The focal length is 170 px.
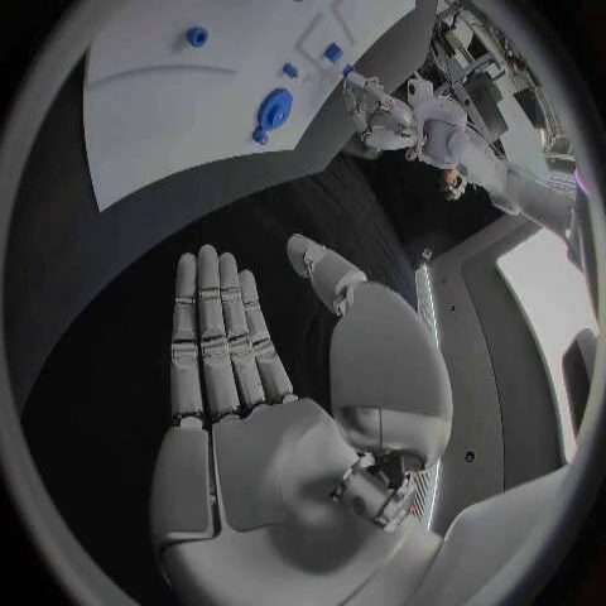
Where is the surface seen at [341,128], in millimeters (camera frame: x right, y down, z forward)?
(148, -470, 452)

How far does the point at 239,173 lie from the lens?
0.285 m

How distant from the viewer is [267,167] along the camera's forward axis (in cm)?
35.0

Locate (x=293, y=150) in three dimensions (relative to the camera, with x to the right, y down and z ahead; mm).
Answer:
(-11, -312, 376)

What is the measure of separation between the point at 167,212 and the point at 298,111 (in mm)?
267

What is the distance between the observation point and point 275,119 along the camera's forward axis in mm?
192

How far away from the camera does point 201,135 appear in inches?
5.72

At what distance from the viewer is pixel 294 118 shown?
0.251 metres

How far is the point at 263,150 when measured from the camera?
0.905ft

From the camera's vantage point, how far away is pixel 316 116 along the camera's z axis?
0.303m

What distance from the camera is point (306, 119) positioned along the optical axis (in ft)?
0.912

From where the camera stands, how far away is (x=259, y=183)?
387 millimetres

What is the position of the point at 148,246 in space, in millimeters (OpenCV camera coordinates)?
(-235, -69, 201)
